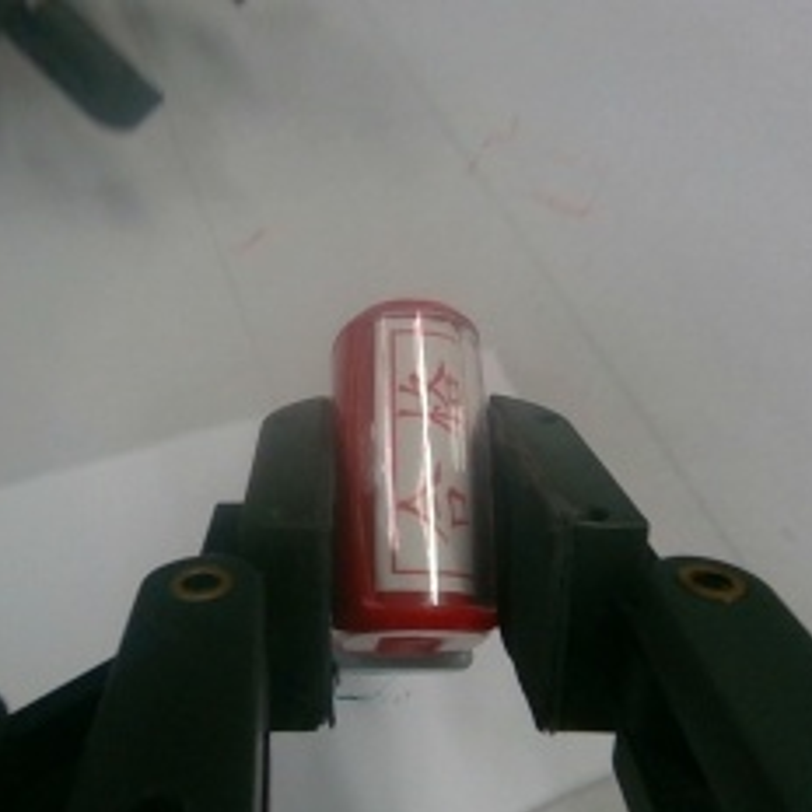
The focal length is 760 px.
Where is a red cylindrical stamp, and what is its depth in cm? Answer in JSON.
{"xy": [411, 603], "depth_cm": 8.5}
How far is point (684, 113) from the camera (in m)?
0.276
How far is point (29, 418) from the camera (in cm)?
20.2
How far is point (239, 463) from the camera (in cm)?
19.4
